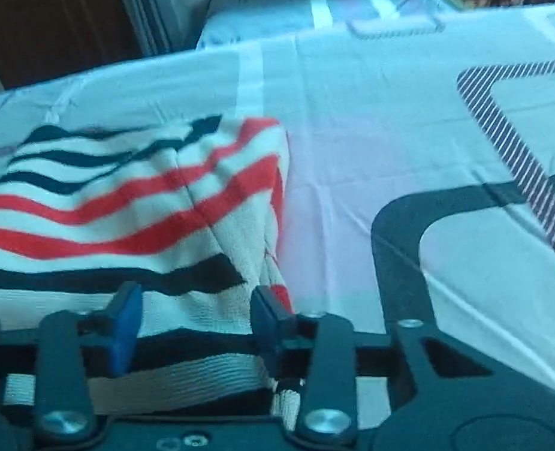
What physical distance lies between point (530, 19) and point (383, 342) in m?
0.491

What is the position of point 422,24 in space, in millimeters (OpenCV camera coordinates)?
(168, -215, 441)

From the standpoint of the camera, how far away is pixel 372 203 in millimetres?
264

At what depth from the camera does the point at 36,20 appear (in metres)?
1.765

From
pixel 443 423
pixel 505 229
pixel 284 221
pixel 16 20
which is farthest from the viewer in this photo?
pixel 16 20

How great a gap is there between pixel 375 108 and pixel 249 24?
46.35 inches

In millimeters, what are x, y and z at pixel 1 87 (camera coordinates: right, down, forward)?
(-1475, -740, 1995)

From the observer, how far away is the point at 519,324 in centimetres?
18.6

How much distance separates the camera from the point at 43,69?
1954 mm

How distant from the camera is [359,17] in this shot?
4.108 ft

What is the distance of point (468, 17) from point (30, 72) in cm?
220.2

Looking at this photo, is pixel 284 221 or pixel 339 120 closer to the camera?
pixel 284 221

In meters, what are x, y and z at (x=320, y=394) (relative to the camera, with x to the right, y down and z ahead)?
(0.008, 0.028, 0.070)

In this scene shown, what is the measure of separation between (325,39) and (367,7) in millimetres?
1016

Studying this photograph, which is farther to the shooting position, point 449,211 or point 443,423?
point 449,211

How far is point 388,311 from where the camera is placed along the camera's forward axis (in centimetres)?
20.9

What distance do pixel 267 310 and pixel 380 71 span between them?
32.8 cm

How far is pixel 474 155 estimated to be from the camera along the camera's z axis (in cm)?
27.6

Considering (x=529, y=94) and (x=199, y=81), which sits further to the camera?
(x=199, y=81)

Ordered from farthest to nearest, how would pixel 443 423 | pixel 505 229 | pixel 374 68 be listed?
pixel 374 68 > pixel 505 229 > pixel 443 423

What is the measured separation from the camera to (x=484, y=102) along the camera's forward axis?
319 millimetres

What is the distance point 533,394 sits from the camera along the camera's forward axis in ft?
0.213

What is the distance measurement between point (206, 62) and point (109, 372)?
432mm
